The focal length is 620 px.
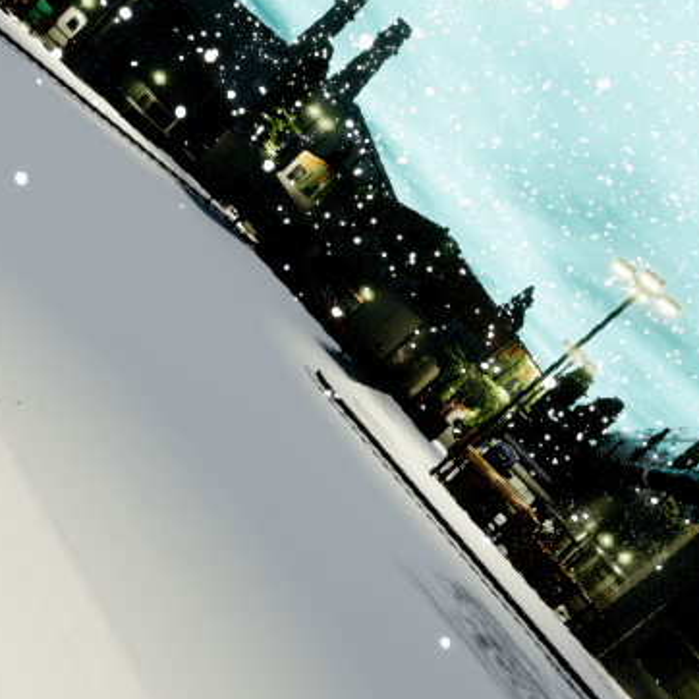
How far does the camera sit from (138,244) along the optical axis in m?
13.6

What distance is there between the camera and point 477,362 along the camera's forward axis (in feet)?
139

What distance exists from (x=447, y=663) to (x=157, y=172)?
24088 millimetres

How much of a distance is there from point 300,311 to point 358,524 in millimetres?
21825

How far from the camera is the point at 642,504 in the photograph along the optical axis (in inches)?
1279

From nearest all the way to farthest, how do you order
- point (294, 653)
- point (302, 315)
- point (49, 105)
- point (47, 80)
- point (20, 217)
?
point (294, 653) → point (20, 217) → point (49, 105) → point (47, 80) → point (302, 315)

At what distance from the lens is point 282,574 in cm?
738

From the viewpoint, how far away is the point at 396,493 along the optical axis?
55.6ft

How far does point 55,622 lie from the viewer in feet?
11.6

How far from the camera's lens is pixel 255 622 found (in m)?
6.07

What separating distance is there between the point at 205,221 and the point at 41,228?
20.2m

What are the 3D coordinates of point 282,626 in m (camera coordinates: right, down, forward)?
(-0.72, 2.79, 6.49)

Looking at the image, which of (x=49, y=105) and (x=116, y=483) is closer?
(x=116, y=483)

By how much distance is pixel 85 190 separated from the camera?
1333cm

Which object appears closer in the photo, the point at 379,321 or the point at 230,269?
the point at 230,269

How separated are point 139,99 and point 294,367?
849 inches

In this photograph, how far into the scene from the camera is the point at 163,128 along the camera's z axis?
3482 cm

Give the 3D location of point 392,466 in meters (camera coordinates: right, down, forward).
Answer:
(1.15, 3.36, 18.87)

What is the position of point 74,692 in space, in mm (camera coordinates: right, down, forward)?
(-1517, 1863, 3349)

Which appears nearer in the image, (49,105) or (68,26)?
(49,105)

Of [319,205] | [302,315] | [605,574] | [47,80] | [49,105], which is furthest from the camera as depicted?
[319,205]

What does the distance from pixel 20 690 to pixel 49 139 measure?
14.2m

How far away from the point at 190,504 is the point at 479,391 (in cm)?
3650
